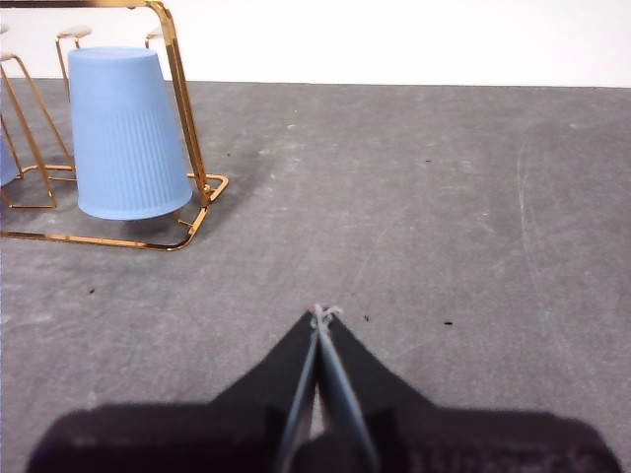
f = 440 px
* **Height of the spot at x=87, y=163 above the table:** 7.9 centimetres
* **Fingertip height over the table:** 11.5 centimetres
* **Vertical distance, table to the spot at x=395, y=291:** 0.0 centimetres
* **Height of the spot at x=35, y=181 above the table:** 0.0 centimetres
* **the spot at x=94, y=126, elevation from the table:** 10.5 centimetres
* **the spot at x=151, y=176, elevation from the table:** 6.8 centimetres
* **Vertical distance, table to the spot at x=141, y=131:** 9.9 centimetres
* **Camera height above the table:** 21.2 centimetres
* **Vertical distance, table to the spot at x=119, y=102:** 12.0 centimetres
